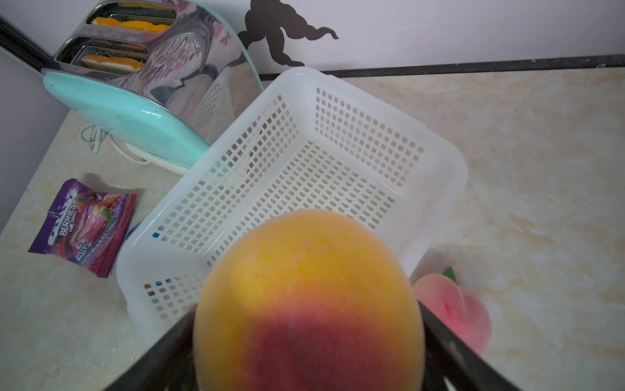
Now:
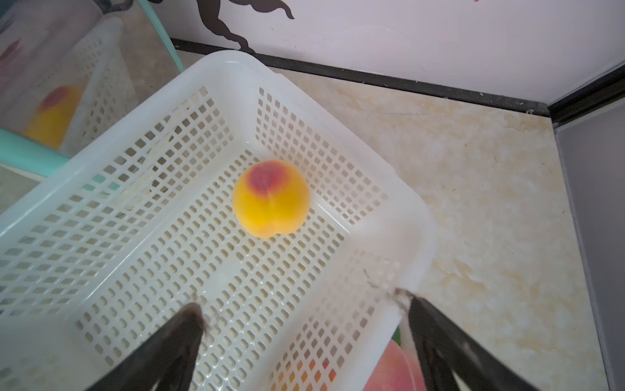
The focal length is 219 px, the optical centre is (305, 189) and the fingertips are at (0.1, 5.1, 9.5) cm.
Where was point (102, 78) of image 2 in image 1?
[221, 103]
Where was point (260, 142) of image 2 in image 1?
[319, 132]
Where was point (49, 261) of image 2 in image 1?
[187, 225]
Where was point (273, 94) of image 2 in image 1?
[326, 89]
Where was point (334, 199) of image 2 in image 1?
[381, 166]
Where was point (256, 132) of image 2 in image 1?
[315, 124]
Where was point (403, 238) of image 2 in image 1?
[440, 179]
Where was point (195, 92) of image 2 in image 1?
[275, 98]
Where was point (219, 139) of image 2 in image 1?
[289, 133]
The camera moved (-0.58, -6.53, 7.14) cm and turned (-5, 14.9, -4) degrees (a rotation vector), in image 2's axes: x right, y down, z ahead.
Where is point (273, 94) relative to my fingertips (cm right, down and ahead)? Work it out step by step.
Match in image 1: (326, 89)
Lens distortion: small, but non-square pixels can throw off triangulation
Estimated depth ≈ 21.5 cm
Right of the camera ≈ -3.1 cm
Down from the camera ≈ -8.7 cm
Offset = (right, down, depth) - fingertips = (-3.1, -8.7, 21.5) - (0.1, 5.1, 9.5) = (-3.2, -13.8, 12.0) cm
Is that point where the fingertips would close? no
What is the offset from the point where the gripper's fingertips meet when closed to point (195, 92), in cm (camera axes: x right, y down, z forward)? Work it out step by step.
Match in image 1: (275, 98)
Lens distortion: small, but non-square pixels can throw off triangulation
Estimated depth ≈ 20.9 cm
Right of the camera ≈ -10.5 cm
Down from the camera ≈ -8.6 cm
Offset = (right, down, depth) - fingertips = (-10.5, -8.6, 20.9) - (0.1, 5.1, 9.5) = (-10.6, -13.7, 11.4) cm
Is that point where the fingertips would close? no
